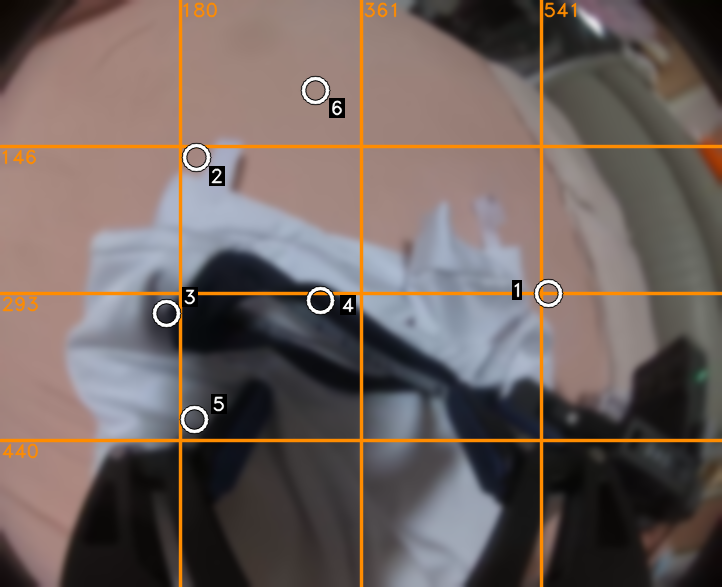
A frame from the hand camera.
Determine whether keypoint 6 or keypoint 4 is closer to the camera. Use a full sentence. Of keypoint 6 and keypoint 4, the one in front from the camera's view is keypoint 4.
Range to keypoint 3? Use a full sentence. Keypoint 3 is at a depth of 7.9 cm.
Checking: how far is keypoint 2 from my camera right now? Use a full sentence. Seen from the camera, keypoint 2 lies at a depth of 12.0 cm.
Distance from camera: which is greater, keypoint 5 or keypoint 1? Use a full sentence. Of keypoint 5 and keypoint 1, the camera is farther from keypoint 1.
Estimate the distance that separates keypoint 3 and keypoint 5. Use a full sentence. A straight line from keypoint 3 to keypoint 5 would be 3.9 cm long.
